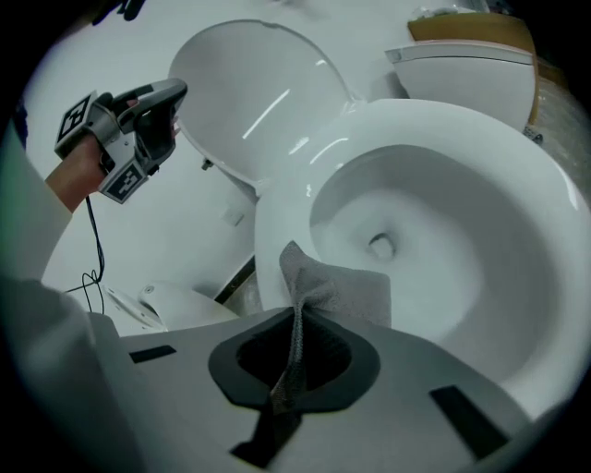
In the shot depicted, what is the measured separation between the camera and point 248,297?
891mm

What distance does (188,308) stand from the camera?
52.7cm

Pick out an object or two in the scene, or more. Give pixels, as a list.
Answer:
- grey cloth [341,292]
- toilet seat [553,241]
- bowl [435,212]

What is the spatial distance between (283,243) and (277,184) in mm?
131

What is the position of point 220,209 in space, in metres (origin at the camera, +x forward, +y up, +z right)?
(0.658, 0.149, -0.404)

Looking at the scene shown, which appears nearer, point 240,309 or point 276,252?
point 276,252

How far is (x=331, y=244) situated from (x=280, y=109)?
335 mm

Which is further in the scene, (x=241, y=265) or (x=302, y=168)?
(x=241, y=265)

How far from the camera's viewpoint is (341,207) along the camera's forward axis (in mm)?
329

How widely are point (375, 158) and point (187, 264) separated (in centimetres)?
100.4

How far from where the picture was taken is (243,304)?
892 millimetres

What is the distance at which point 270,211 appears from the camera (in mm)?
224

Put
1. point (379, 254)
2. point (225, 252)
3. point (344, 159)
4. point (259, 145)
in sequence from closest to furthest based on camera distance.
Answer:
1. point (344, 159)
2. point (259, 145)
3. point (379, 254)
4. point (225, 252)

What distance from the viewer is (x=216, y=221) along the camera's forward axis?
26.74 inches

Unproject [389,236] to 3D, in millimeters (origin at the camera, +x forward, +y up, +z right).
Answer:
(362, 6, 260)

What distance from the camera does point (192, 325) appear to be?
1.589 ft

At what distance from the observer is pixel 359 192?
306 millimetres

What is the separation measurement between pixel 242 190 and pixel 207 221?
1.554ft
